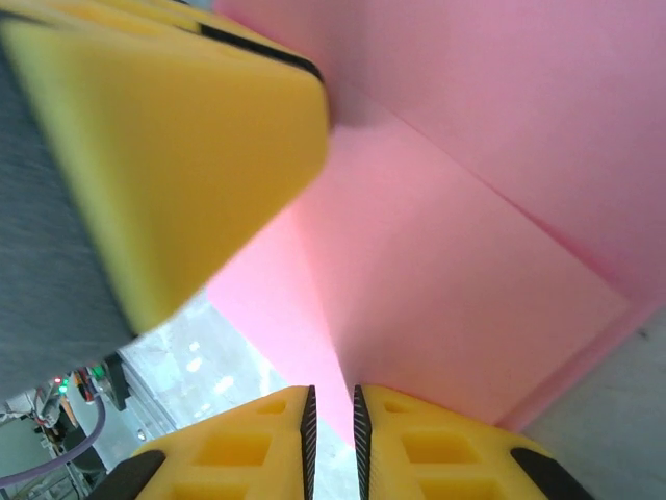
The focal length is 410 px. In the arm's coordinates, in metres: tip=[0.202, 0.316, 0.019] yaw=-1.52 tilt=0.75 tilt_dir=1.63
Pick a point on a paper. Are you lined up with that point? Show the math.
Paper: pixel (467, 240)
Where the gripper would land if lowered straight down: (364, 380)
Offset right in the image ~ 0.021 m
Offset up in the image ~ 0.044 m
Image right, in the arm's axes = (cos(yaw), sin(yaw)) = (cos(-1.52), sin(-1.52)) = (0.051, -0.999)
Image up, in the arm's axes = (-sin(yaw), cos(yaw)) = (0.999, 0.051)
Move = offset right * image right + offset up * image up = 0.021 * (0.051, -0.999) + 0.044 * (0.999, 0.051) = (0.045, -0.019) m
New position = tip + move = (0.202, 0.316) + (0.045, -0.019) = (0.247, 0.297) m
Distance to move = sqrt(0.045**2 + (-0.019)**2) = 0.049 m
Lined up (within 0.02 m)? 0.049 >= 0.02, so no
